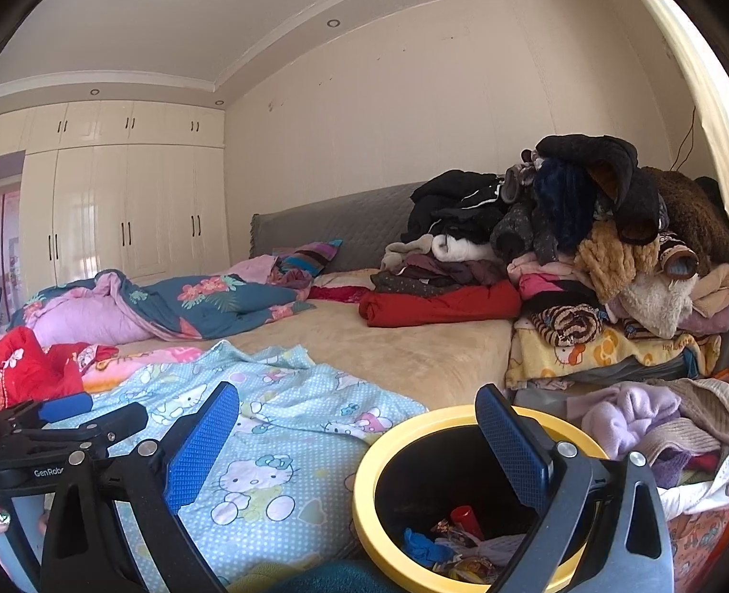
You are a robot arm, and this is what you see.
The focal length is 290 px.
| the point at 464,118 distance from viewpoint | 1.48 m. |
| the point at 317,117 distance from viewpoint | 2.07 m. |
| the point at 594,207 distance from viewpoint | 0.64 m. |
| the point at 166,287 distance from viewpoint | 1.05 m. |
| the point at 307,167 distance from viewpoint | 2.22 m. |
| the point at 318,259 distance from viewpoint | 1.80 m. |
